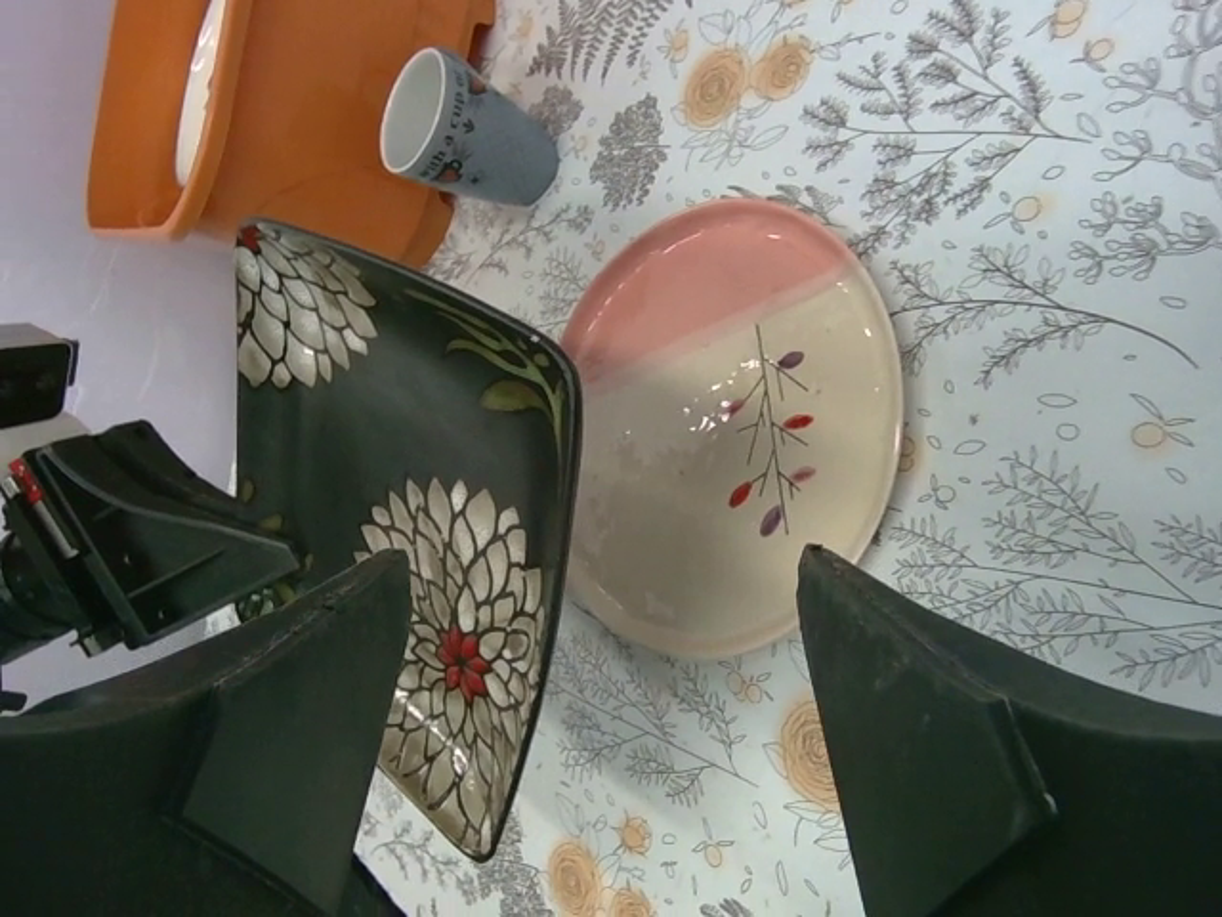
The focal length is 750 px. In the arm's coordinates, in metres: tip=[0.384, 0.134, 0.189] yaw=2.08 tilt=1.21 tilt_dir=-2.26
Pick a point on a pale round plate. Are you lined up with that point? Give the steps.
Pale round plate: pixel (732, 342)
Spot straight below the gripper: (947, 583)
Gap right in the picture ≈ -0.083 m
Gap up in the picture ≈ 0.109 m
Picture right, in the arm's axes = (cos(yaw), sin(yaw)) = (cos(2.08), sin(2.08)) = (-0.487, 0.873)
Picture up, in the arm's axes = (-sin(yaw), cos(yaw)) = (-0.873, -0.487)
Move = gap right * picture right + gap up * picture up = -0.083 * (-0.487, 0.873) + 0.109 * (-0.873, -0.487) = (-0.055, -0.126) m
Goal = tip + move = (0.384, 0.134) + (-0.055, -0.126) = (0.329, 0.008) m
Distance to move = sqrt((-0.055)^2 + (-0.126)^2) = 0.137 m
Lined up (within 0.02 m)? 0.137 >= 0.02, so no
